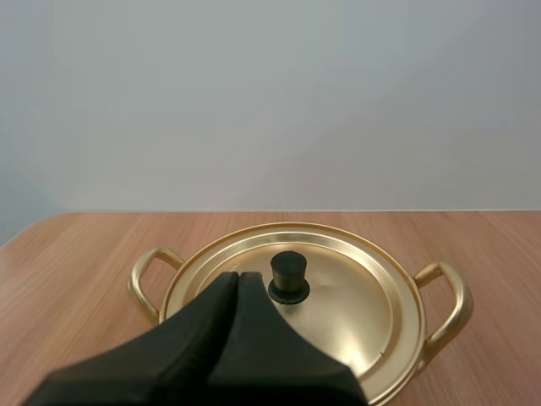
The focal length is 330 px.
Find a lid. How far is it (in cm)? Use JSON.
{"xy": [359, 310], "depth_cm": 19.9}
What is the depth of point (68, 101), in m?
0.371
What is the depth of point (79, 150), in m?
0.403
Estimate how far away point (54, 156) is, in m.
0.408
